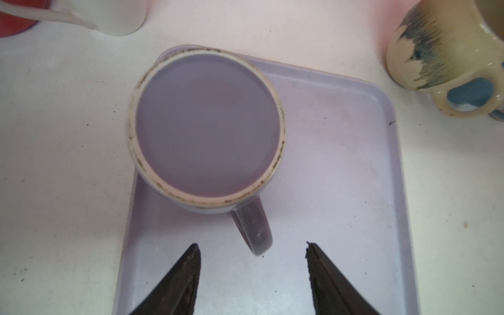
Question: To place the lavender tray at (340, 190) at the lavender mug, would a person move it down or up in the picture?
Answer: up

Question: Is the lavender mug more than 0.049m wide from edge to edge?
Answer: Yes.

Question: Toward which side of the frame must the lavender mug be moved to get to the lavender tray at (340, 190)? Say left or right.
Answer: right

